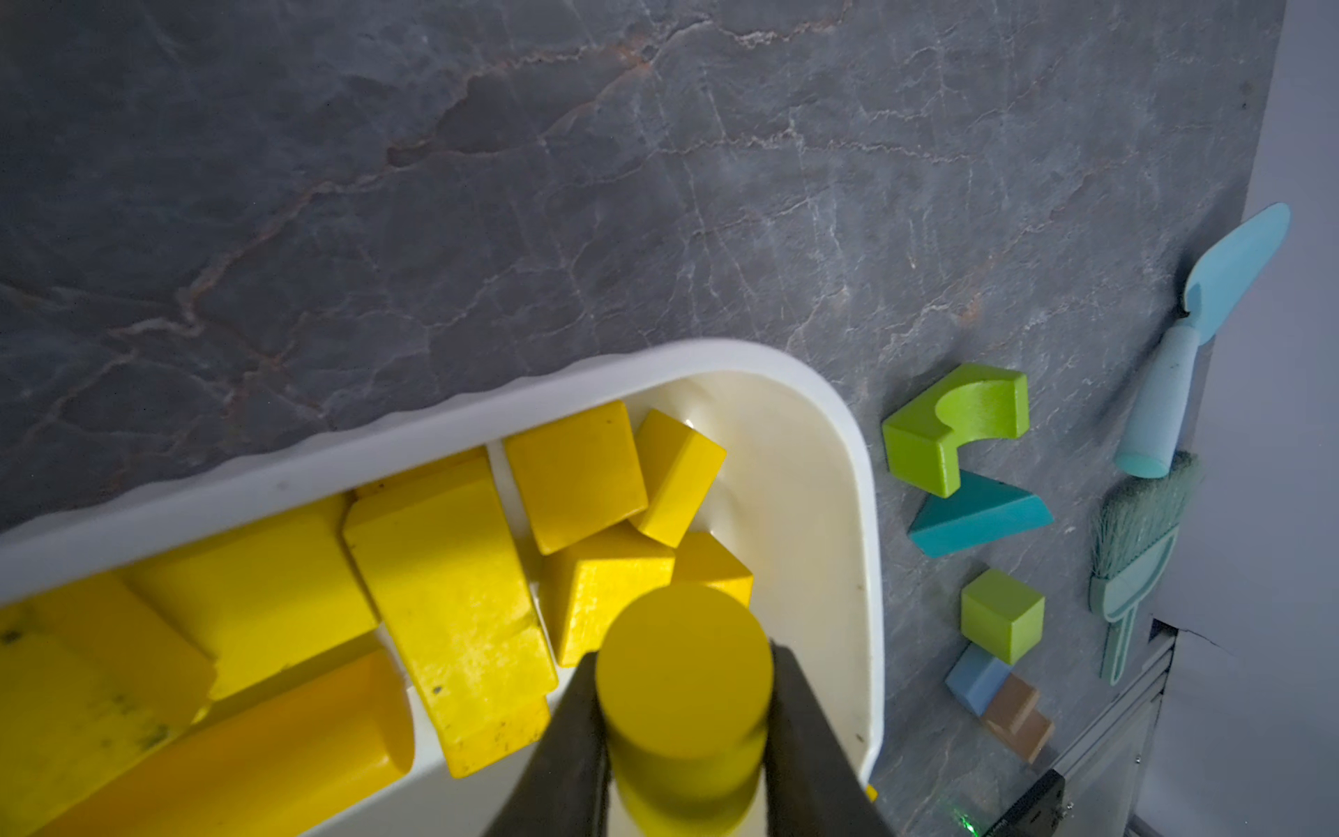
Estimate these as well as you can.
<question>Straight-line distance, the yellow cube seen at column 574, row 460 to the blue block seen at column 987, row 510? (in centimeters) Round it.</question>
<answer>20 cm</answer>
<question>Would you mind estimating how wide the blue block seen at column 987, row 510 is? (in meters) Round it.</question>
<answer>0.03 m</answer>
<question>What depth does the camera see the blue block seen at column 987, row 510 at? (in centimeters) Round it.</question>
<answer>22 cm</answer>
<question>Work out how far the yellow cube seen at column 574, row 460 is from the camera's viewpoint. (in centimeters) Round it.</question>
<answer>11 cm</answer>
